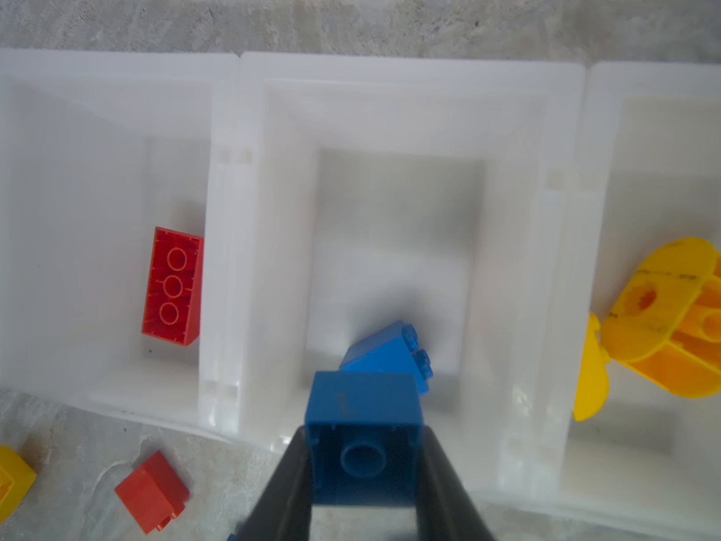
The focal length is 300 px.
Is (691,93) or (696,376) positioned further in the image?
(696,376)

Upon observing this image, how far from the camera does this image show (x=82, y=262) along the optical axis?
171mm

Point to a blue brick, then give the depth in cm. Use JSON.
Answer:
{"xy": [363, 407], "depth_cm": 8.3}

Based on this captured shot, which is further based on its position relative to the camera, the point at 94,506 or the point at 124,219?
the point at 94,506

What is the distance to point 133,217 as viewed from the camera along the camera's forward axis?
7.94 inches

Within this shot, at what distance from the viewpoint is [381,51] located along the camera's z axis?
0.592 feet

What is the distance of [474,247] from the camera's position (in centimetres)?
17.9

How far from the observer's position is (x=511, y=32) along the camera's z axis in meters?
0.168

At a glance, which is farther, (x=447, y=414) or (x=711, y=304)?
(x=447, y=414)

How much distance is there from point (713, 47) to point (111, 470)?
45.8cm

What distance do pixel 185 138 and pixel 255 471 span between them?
218mm

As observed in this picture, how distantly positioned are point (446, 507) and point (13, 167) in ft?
0.684

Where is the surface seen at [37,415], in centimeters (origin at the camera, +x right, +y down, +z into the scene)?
(-25.7, 10.9, 24.5)

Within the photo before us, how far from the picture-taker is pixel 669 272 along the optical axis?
141mm

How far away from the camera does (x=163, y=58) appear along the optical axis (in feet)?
0.392

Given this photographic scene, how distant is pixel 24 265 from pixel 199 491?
0.179m

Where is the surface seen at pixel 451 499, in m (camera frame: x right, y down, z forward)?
(0.019, 0.045, 0.063)

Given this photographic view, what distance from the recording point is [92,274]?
0.177 meters
